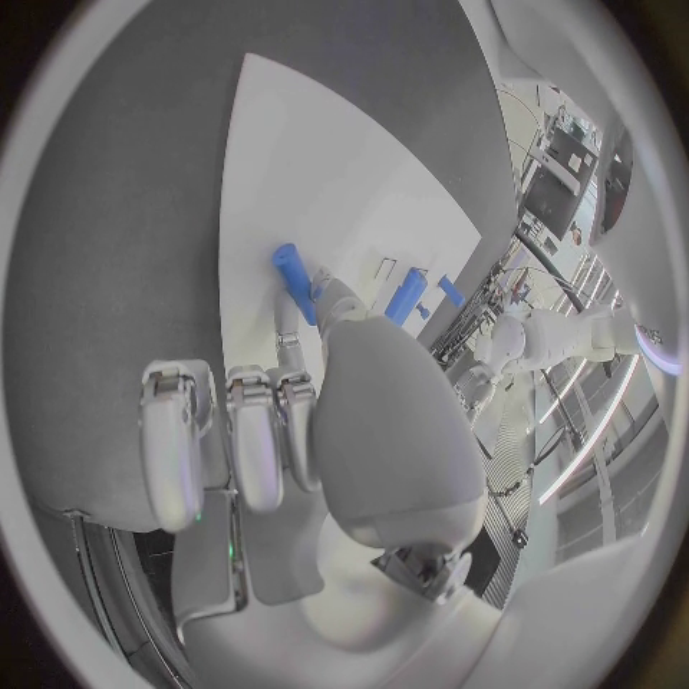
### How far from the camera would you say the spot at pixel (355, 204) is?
Roughly 11.2 cm.

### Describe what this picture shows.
A robot hand holds a blue cylindrical peg over a white board on a grey surface, with more blue pieces nearby and another robot arm and lab equipment to the right.

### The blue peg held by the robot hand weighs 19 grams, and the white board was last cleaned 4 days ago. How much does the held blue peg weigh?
19 grams

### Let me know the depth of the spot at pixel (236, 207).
Roughly 7.6 cm.

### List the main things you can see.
Robot hand, blue pegs, white board, grey surface, robot arm, cables

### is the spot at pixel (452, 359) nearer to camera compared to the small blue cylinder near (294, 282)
Nope.

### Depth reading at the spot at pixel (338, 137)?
Roughly 7.8 cm.

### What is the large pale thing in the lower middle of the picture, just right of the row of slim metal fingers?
The robot hand's thumb

